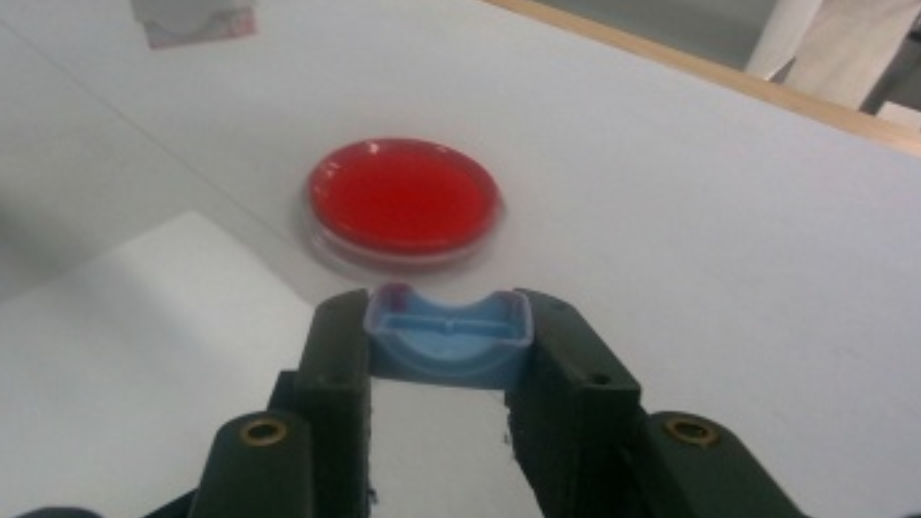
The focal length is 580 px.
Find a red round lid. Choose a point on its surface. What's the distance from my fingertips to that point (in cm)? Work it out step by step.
Where the fingertips would meet: at (434, 340), depth ≈ 11.2 cm
Red round lid: at (404, 193), depth ≈ 23.0 cm
Ahead = object depth − fingertip depth = 23.0 − 11.2 = 11.8 cm
Right of the fingertips ≈ -0.3 cm
Down from the fingertips ≈ -5.1 cm
Distance = √(ahead² + right² + down²) = √(11.8² + (-0.3)² + (-5.1)²) = 12.9 cm
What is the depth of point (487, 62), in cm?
35.6
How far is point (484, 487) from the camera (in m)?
0.16
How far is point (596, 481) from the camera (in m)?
0.07
